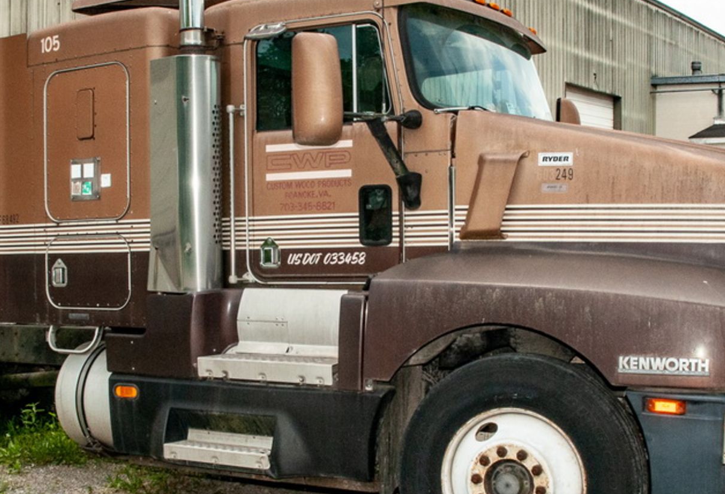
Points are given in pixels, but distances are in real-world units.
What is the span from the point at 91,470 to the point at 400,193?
3138mm

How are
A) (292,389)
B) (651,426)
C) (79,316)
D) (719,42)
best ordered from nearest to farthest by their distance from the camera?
(651,426) → (292,389) → (79,316) → (719,42)

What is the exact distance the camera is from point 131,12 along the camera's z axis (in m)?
6.15

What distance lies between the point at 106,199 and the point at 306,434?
195 centimetres

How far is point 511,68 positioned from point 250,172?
1.56m

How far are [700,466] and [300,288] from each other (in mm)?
2234

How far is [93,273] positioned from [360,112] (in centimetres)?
202

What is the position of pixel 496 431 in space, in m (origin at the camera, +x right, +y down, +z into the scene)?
(0.59, 0.81, 4.83)

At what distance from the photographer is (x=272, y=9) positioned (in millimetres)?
5816

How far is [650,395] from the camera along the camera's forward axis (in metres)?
4.58

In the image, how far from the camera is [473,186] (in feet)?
17.4

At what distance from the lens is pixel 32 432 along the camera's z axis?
812 cm

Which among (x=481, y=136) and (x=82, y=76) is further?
(x=82, y=76)

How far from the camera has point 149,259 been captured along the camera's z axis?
6060 mm

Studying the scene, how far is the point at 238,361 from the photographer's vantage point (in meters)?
5.61

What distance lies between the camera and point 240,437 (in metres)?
5.65

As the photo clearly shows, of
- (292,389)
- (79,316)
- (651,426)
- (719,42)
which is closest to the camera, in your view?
(651,426)

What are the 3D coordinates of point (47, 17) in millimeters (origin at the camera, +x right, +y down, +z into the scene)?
(-4226, -3080, 14434)

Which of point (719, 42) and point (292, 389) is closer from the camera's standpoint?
point (292, 389)

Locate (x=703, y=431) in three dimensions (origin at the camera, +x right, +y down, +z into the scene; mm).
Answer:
(1381, 746, 4481)

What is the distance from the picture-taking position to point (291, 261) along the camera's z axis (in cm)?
580

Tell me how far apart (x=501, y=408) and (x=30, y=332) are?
130 inches

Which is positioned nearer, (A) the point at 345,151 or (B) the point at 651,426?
(B) the point at 651,426
